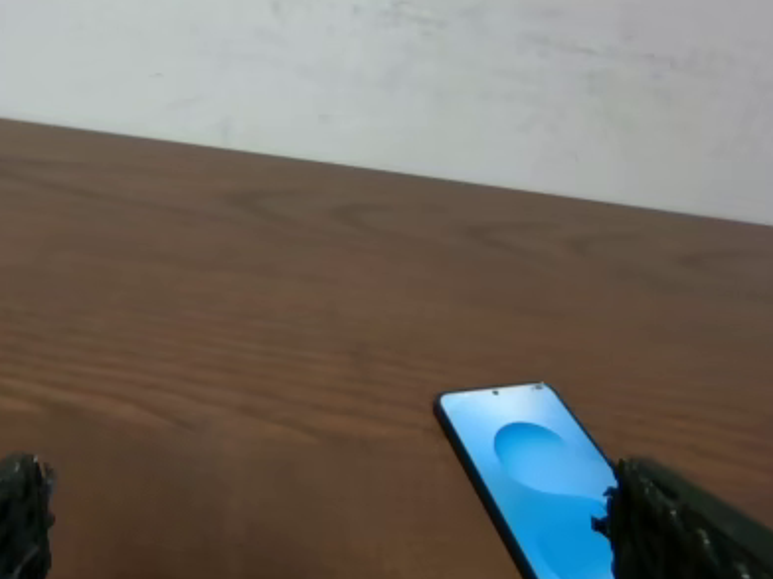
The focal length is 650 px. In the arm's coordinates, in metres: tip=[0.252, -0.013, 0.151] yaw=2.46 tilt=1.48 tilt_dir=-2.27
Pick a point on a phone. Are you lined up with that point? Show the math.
Phone: pixel (534, 463)
Going straight down, the gripper lands: below the picture
Gap right in the picture ≈ 0.131 m
Gap up in the picture ≈ 0.156 m
Picture right, in the arm's axes = (cos(yaw), sin(yaw)) = (cos(2.46), sin(2.46)) = (-0.777, 0.630)
Picture up, in the arm's axes = (-sin(yaw), cos(yaw)) = (-0.630, -0.777)
Move = gap right × picture right + gap up × picture up = 0.131 × (-0.777, 0.630) + 0.156 × (-0.630, -0.777) = (-0.200, -0.039) m
Goal = tip + move = (0.252, -0.013) + (-0.200, -0.039) = (0.052, -0.052) m
Distance to move = √((-0.200)² + (-0.039)²) = 0.204 m
Lined up (within 0.02 m)? 0.204 ≥ 0.02, so no
